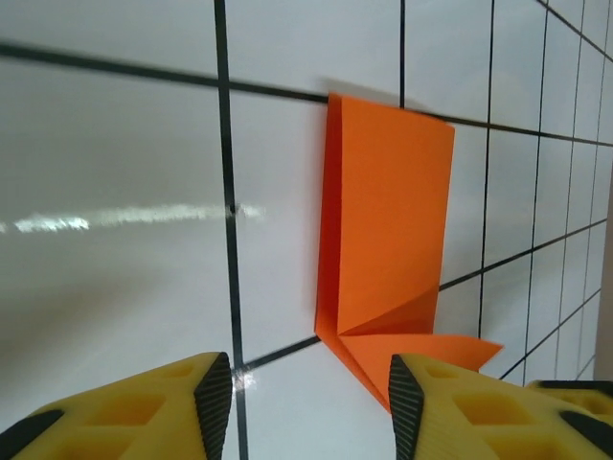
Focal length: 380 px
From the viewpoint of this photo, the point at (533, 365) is 0.36m away.
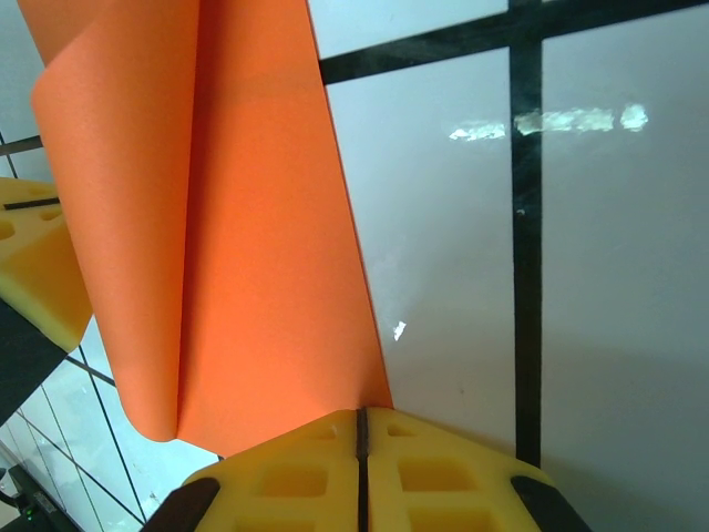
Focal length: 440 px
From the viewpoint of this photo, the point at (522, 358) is 0.07m away.
